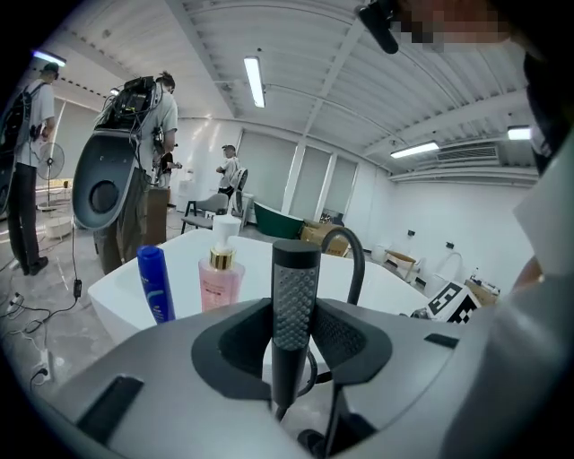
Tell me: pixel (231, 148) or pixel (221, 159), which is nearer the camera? Pixel (231, 148)
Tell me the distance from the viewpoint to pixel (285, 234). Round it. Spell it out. Three hundred fourteen centimetres
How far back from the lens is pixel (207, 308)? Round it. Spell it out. Eighteen centimetres
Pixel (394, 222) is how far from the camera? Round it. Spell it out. Three hundred fifty centimetres
